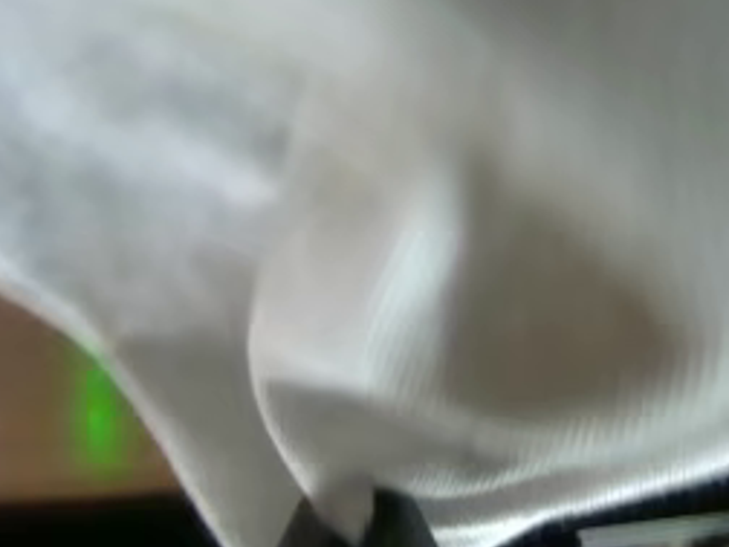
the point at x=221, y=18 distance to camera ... 3.1 inches
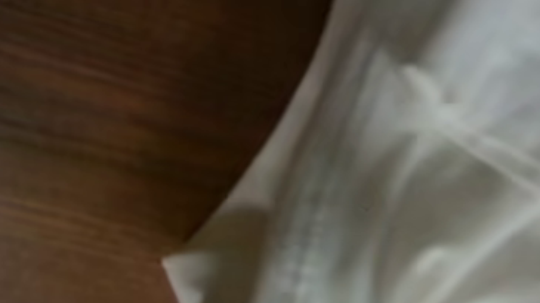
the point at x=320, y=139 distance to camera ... 4.9 inches
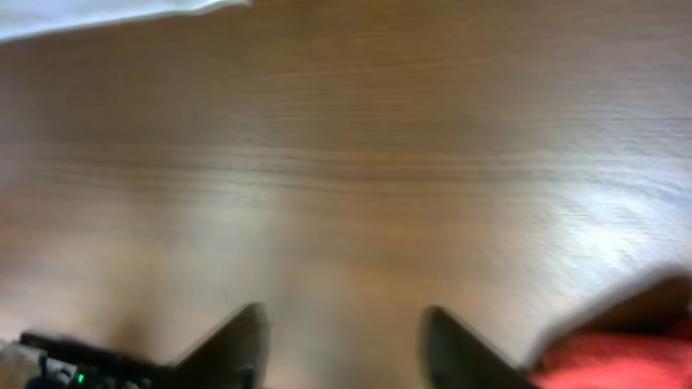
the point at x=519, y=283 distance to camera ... 8.0 inches
